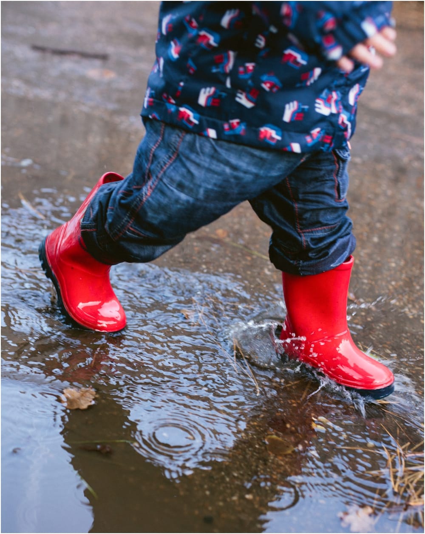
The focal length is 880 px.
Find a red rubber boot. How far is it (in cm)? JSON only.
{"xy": [82, 274], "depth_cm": 124.5}
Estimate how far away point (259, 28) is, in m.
0.96
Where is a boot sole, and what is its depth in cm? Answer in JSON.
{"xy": [360, 392], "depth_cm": 120.0}
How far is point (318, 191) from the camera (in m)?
1.13
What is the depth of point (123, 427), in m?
1.06
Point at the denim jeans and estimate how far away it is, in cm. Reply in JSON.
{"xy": [213, 190], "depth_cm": 104.1}
